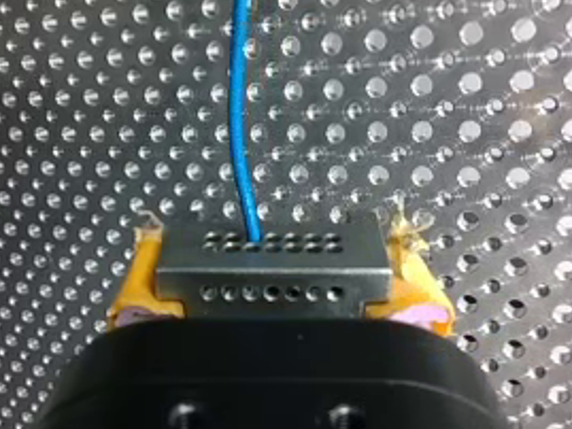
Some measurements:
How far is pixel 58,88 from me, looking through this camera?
35.9 centimeters.
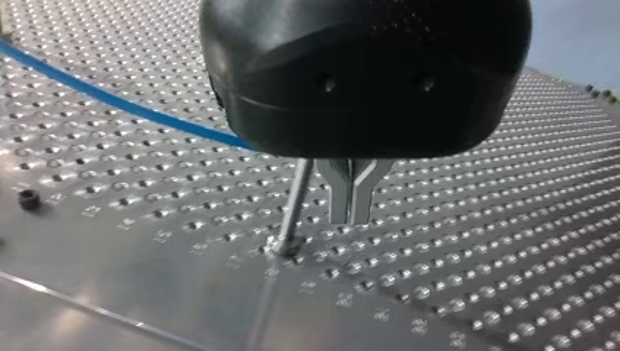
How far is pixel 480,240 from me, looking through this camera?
30.6 centimeters.
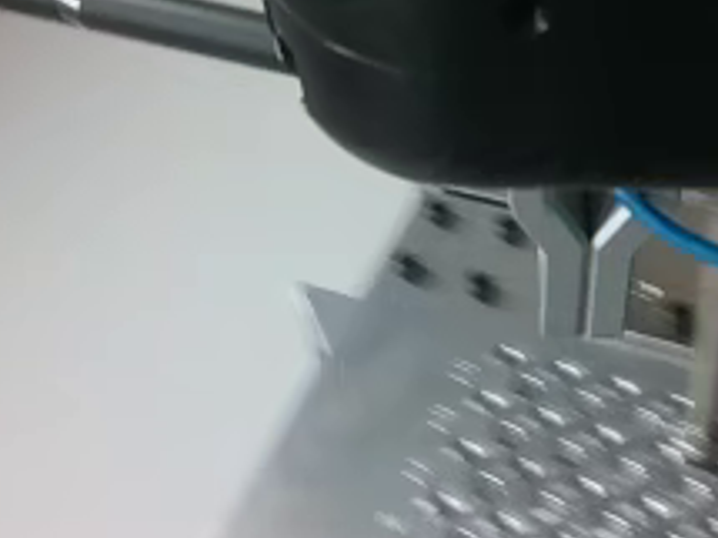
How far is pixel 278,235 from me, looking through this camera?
142.9 centimeters.
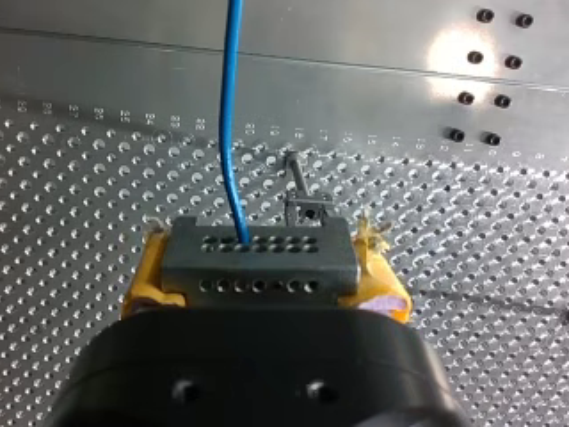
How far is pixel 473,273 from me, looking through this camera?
49.1 centimeters.
